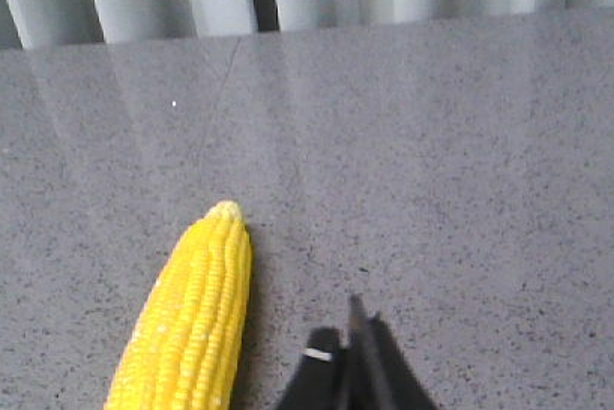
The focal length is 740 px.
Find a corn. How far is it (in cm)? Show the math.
Location: (179, 353)
Endpoints: (135, 326), (239, 362)
Size in the image = sqrt((239 - 135)^2 + (362 - 326)^2) = 110 px
Physical size: about 5.0 cm
Distance = focal length * physical size / size in the image = 740 * 5.0 / 110 = 33.6 cm
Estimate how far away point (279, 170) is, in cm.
51.8
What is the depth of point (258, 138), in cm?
55.6
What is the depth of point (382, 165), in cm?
51.0
